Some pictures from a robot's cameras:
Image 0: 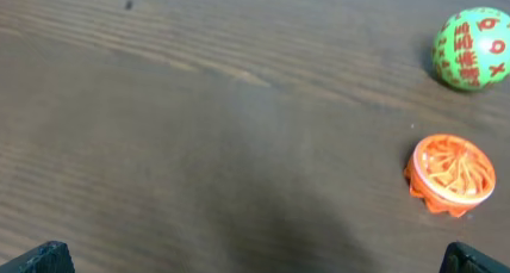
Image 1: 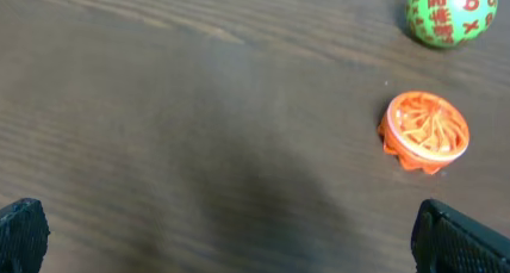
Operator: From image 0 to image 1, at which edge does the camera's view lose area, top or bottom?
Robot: top
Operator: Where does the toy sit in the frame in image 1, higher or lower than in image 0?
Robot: higher
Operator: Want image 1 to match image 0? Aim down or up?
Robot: up
